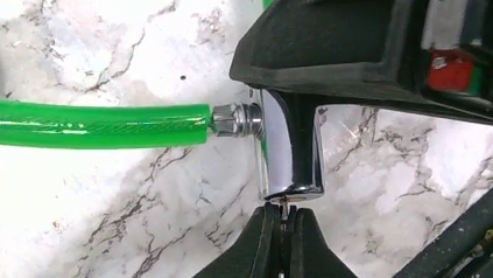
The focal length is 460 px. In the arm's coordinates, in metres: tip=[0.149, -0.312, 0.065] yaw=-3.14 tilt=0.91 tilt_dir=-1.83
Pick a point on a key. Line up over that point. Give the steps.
Key: at (282, 209)
Going straight down, the gripper lands at: (254, 203)
Offset right in the picture ≈ -0.003 m
Offset up in the picture ≈ 0.004 m
Picture right, in the arm's axes = (cos(yaw), sin(yaw)) = (cos(-3.14), sin(-3.14)) = (-1.000, -0.002)
Picture up, in the arm's axes = (-sin(yaw), cos(yaw)) = (0.002, -1.000)
Move = offset right * picture right + offset up * picture up = -0.003 * (-1.000, -0.002) + 0.004 * (0.002, -1.000) = (0.003, -0.004) m
Target = tip + move = (0.149, -0.312) + (0.003, -0.004) = (0.152, -0.316) m
Distance to move = sqrt(0.003^2 + (-0.004)^2) = 0.005 m
Lined up before moving (within 0.02 m)? 0.005 < 0.02, so yes
